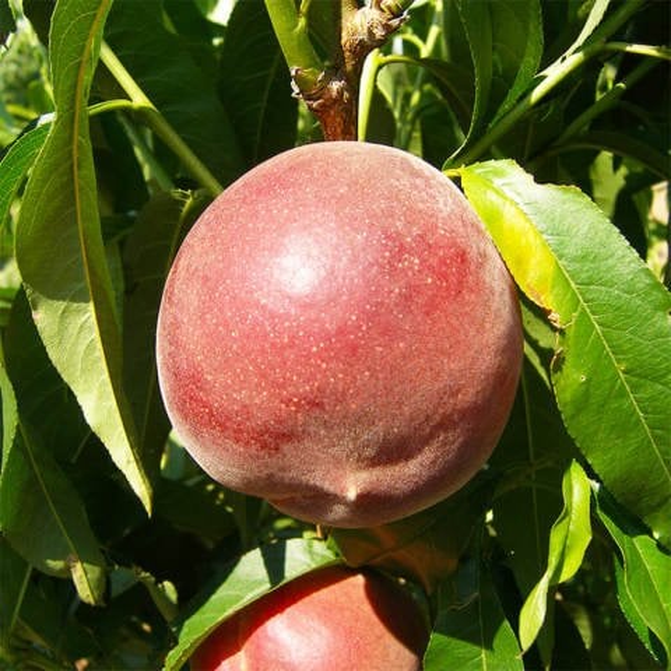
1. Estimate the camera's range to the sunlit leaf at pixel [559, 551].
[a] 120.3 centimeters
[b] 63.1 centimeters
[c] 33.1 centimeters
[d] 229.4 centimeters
c
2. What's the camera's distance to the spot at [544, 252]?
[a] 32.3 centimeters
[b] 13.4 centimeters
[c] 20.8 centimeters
a
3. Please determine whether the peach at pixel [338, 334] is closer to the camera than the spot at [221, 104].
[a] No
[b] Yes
b
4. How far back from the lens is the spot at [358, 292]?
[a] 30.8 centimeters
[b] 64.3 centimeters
a
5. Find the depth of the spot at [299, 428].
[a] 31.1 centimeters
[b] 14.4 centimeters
a
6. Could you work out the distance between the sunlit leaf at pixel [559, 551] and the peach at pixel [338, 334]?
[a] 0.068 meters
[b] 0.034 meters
a
